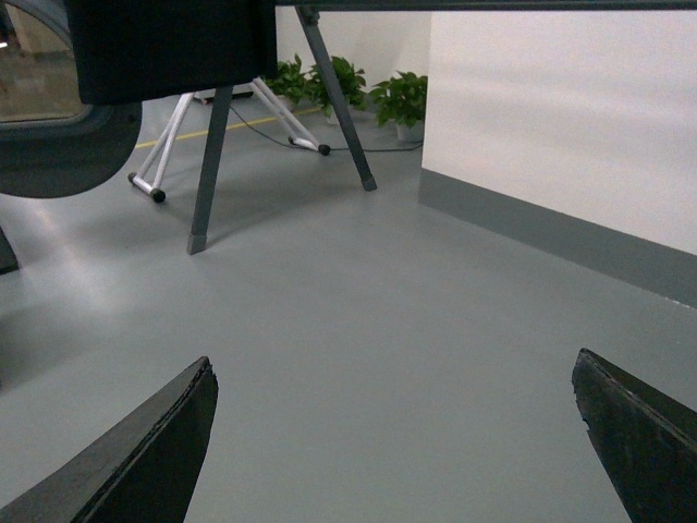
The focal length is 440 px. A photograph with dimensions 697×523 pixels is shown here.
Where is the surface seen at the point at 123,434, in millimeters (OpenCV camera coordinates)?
(-39, 29, 74)

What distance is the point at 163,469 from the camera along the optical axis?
0.077m

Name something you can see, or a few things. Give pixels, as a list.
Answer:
- white wall panel (566, 109)

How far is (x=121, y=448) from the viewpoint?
7.0cm

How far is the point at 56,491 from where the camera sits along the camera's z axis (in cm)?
6.2

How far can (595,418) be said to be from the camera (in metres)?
0.091

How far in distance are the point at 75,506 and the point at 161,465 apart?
17mm

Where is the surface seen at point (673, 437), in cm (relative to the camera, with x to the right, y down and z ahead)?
(5.4, 2.8, 7.2)

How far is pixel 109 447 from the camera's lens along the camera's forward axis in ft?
0.233

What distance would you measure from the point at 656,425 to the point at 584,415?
0.021 meters

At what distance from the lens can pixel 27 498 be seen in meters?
0.062

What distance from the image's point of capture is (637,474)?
80 millimetres

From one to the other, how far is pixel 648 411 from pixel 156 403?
90 mm

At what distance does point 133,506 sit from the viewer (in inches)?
2.70
